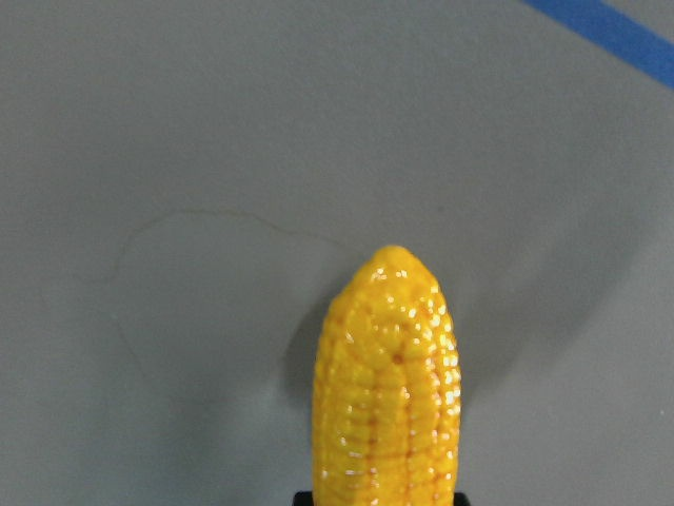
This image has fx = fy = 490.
Question: distance camera the spot at pixel (592, 381)
[A] 1793 mm [B] 375 mm [C] 820 mm [D] 171 mm
Answer: D

Question: Report the point-to-point distance between the spot at pixel (450, 263) and the spot at pixel (216, 456).
[A] 73 mm [B] 109 mm
Answer: B

Question: Tell me the distance from the camera to the spot at pixel (154, 245).
[A] 152 mm [B] 314 mm
Answer: A

Question: Find how much deeper the spot at pixel (216, 456) is than the spot at pixel (433, 319) in this image.
[A] 78 mm [B] 9 mm [C] 18 mm [D] 38 mm
Answer: D

Question: How far apart, point to point, are the spot at pixel (369, 477) and the spot at pixel (433, 319)?
[A] 285 mm [B] 46 mm [C] 156 mm [D] 85 mm
Answer: B

Question: Distance between the spot at pixel (204, 190) and the spot at pixel (592, 381) please
[A] 147 mm [B] 271 mm [C] 920 mm [D] 499 mm
Answer: A

Question: Identify whichever of the spot at pixel (450, 263) and the spot at pixel (369, 477) lies farther from the camera.
[A] the spot at pixel (369, 477) [B] the spot at pixel (450, 263)
Answer: B

Question: Can you tell how far the spot at pixel (204, 190) is from the camera?
[A] 148 mm [B] 234 mm [C] 93 mm [D] 372 mm
Answer: A

